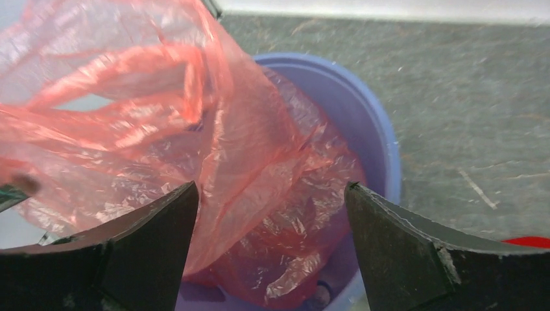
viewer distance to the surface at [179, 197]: 12.1cm
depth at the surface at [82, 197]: 18.7cm
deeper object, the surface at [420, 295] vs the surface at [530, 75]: The surface at [530, 75]
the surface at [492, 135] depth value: 41.0cm
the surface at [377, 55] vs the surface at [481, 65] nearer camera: The surface at [481, 65]
